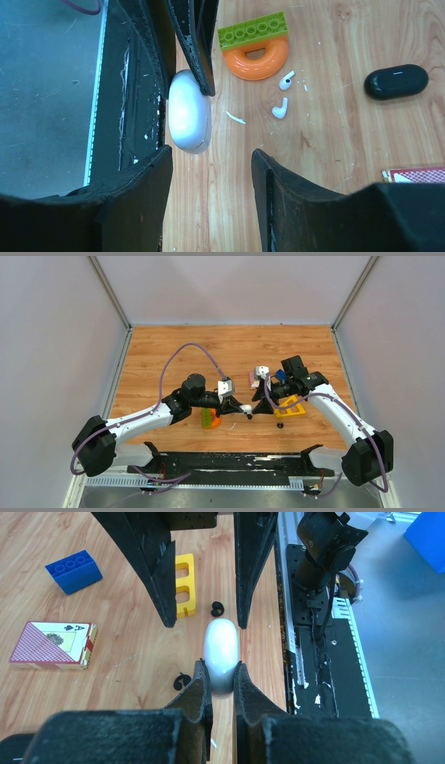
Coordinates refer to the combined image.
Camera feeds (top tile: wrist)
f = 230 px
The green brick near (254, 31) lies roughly 23.6 centimeters from the fingertips.
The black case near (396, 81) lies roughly 25.6 centimeters from the fingertips.
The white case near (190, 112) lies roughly 3.4 centimeters from the fingertips.
